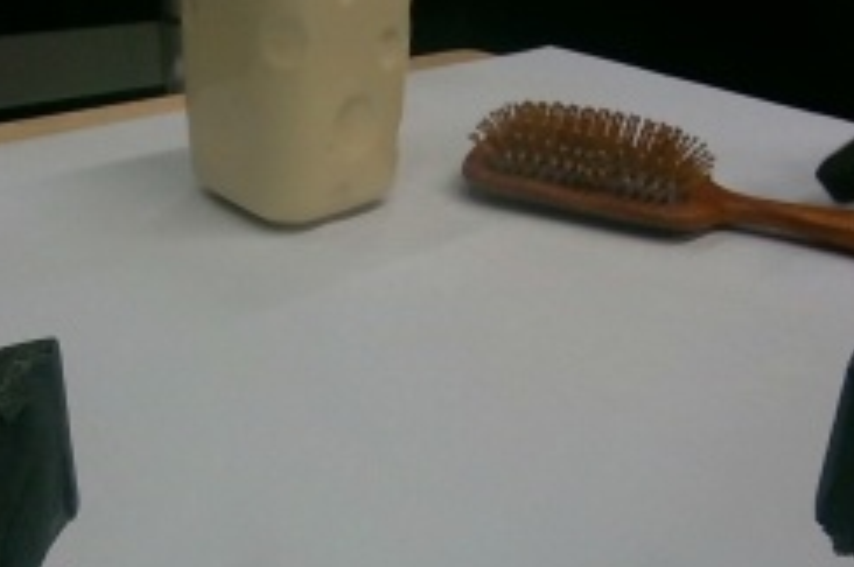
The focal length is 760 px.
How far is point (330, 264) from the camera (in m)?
0.33
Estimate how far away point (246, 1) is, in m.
0.30
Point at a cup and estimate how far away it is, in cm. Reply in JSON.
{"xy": [295, 5], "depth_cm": 29.7}
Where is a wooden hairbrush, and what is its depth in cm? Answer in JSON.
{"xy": [600, 162], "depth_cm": 36.3}
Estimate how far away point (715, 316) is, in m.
0.32
